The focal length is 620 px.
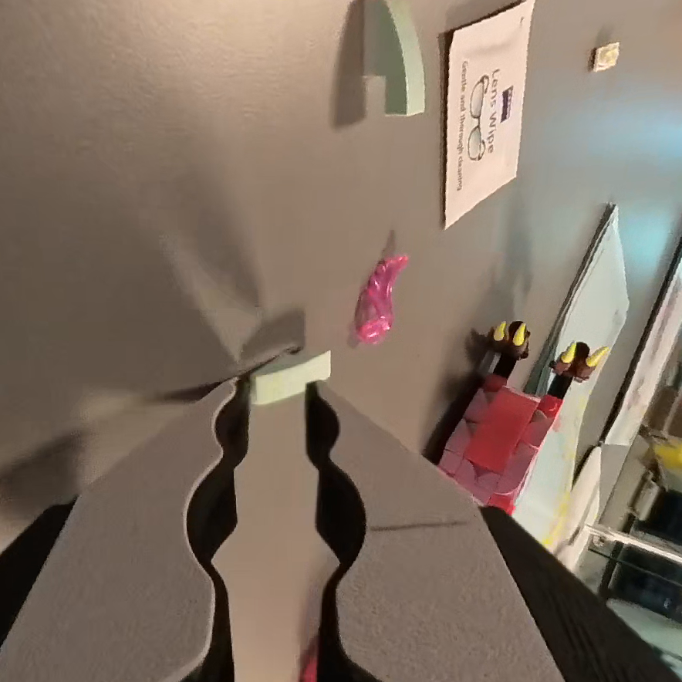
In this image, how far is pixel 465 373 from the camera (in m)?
0.266

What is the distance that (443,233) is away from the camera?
21.9 cm

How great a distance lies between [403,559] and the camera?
8.3 centimetres

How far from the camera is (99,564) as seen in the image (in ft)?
0.257

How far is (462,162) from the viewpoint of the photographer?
21.3cm

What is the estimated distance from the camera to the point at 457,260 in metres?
0.232

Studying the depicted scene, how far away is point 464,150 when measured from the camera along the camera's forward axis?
21.3cm

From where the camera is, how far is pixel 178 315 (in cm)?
13.2
